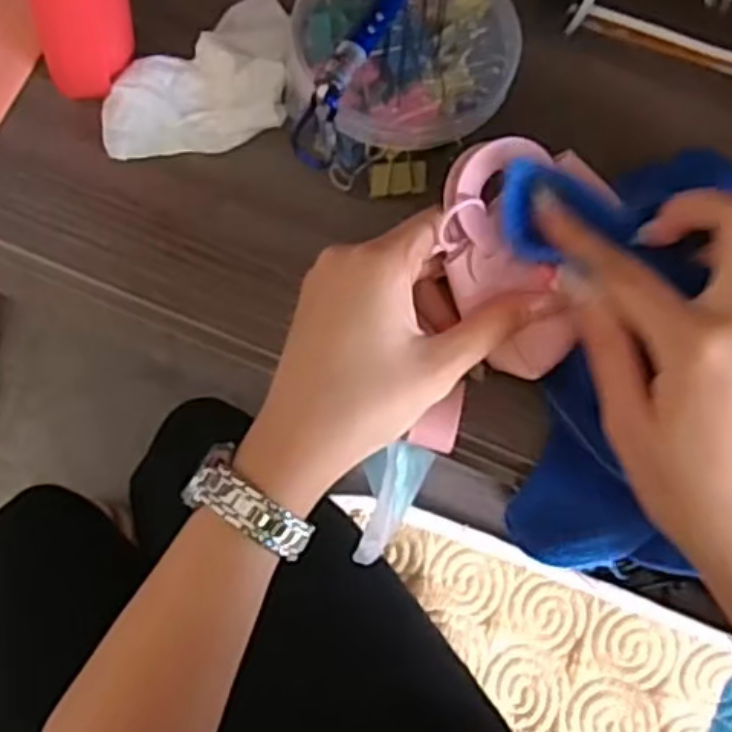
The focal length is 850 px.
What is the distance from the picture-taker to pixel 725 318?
31.5 cm

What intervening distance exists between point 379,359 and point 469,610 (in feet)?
1.181

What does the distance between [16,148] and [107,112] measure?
47 millimetres

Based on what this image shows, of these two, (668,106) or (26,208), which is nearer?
(26,208)

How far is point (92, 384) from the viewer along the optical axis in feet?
3.648

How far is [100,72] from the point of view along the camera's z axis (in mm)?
378

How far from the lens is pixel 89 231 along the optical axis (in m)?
0.379

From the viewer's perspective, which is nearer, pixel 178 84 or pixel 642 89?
pixel 178 84

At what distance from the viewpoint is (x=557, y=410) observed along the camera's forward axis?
0.375 meters

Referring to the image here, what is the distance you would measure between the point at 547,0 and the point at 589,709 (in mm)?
476

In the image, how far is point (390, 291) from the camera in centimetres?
33.0

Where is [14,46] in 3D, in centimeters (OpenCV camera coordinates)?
(-17.5, -15.8, 40.2)

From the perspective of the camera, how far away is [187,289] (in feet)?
1.258

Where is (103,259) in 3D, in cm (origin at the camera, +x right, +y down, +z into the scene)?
(-12.1, -4.9, 37.7)

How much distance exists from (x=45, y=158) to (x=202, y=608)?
221 mm

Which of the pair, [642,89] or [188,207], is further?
[642,89]

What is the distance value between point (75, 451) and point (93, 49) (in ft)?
2.714

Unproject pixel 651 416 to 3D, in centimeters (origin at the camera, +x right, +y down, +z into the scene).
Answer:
(10.0, 1.8, 32.1)

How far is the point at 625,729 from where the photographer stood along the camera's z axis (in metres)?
0.633

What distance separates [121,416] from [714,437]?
932 millimetres

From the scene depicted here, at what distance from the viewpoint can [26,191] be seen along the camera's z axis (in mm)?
381
